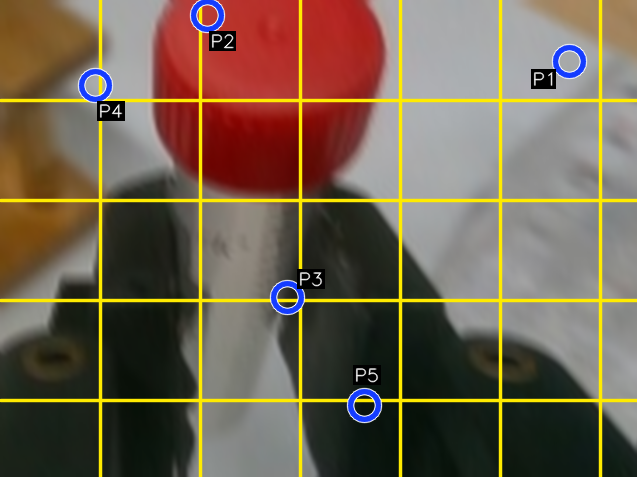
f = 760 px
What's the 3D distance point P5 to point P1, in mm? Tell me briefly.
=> Approximately 327 mm.
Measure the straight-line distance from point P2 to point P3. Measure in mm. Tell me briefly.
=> It's about 41 mm.
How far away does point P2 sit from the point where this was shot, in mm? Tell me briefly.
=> 67 mm or so.
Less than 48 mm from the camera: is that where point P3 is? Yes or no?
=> no
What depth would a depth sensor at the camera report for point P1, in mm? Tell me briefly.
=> It's 373 mm away.
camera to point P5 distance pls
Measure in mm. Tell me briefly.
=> About 80 mm.
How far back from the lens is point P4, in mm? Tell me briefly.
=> Roughly 307 mm.
